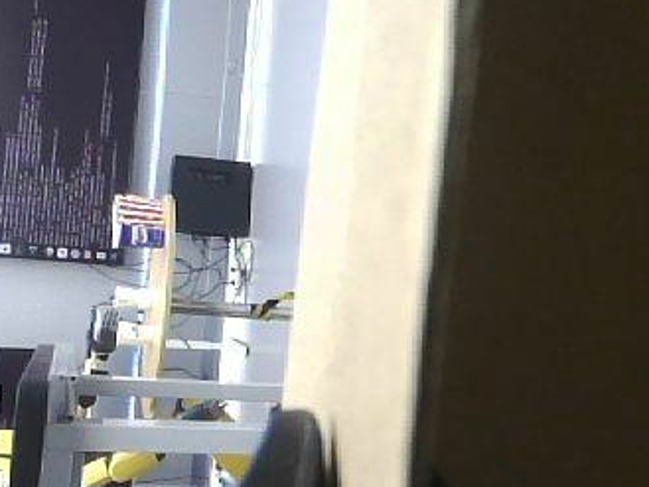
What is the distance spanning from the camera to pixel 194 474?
6014 mm

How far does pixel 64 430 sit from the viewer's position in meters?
1.928

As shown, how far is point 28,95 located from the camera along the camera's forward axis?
5.625 m

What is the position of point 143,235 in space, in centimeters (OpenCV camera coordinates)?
(-89.8, -4.0, 483.4)

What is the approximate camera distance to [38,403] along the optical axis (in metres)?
1.954

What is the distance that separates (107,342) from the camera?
16.563ft

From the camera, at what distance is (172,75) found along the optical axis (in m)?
5.832

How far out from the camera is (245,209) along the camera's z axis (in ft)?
19.343

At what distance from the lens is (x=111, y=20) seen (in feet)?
18.879

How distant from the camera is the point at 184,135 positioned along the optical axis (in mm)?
5838

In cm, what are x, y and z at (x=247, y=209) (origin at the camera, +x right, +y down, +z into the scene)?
(-46.6, -20.4, 589.9)

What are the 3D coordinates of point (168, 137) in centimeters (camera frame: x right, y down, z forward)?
(-93.0, -63.8, 581.5)
